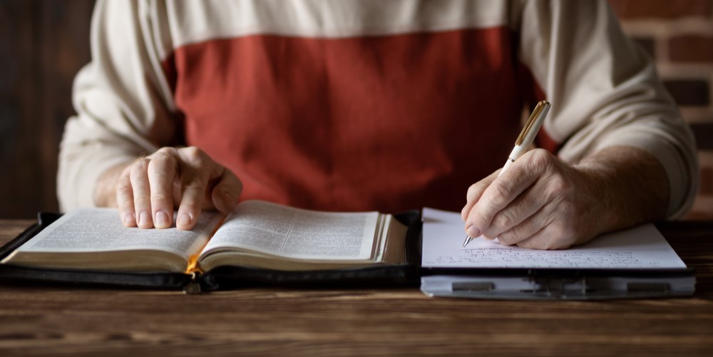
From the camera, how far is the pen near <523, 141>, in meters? Its depth is about 0.838 m.
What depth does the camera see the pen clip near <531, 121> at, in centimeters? Looks like 83.6 cm.
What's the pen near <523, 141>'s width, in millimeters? Something like 12 mm.
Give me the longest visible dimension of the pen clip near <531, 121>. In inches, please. My estimate is 1.6 in.
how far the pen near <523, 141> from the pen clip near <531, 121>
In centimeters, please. I get 1.6 cm.
